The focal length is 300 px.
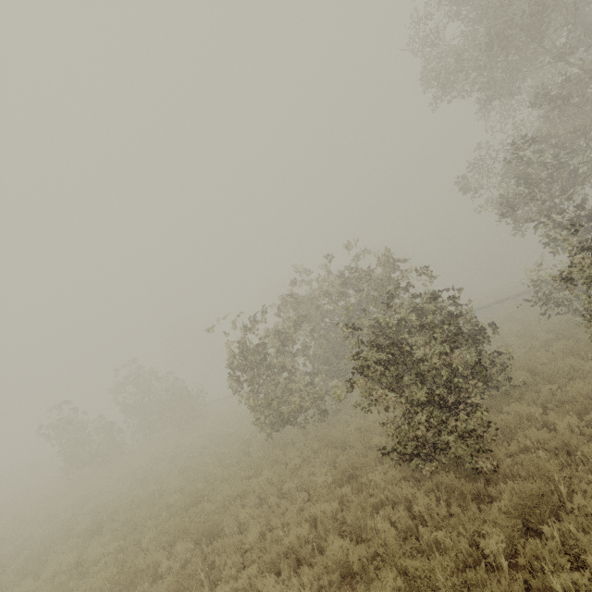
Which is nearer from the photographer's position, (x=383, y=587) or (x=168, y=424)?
(x=383, y=587)

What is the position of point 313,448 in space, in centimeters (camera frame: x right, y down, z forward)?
(64, 571, 1110)

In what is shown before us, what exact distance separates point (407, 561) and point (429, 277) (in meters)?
7.07

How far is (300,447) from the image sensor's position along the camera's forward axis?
11.8 m

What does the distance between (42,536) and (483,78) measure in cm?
2514

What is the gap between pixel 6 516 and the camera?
18.1 m

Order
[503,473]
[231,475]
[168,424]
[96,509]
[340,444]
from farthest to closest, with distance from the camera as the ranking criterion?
[168,424]
[96,509]
[231,475]
[340,444]
[503,473]

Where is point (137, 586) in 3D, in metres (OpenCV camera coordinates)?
(-3.54, 6.50, 6.61)

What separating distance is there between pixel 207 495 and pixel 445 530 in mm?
8752

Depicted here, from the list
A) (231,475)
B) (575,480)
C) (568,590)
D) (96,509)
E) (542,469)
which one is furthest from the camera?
(96,509)

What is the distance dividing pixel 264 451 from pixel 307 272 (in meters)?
9.43

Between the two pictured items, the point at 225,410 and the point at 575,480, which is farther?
the point at 225,410

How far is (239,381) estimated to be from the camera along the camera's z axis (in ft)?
35.2

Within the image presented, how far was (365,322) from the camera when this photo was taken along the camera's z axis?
29.3ft

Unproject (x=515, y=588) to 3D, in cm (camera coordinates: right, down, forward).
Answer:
(278, 371, 375)

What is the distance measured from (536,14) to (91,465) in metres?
33.0

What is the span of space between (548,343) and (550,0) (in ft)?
42.6

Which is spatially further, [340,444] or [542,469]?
[340,444]

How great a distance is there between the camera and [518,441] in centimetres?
695

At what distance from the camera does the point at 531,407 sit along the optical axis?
25.0 ft

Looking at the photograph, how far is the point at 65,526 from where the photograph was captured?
460 inches

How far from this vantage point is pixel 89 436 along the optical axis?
22156mm

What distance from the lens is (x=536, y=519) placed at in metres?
4.79
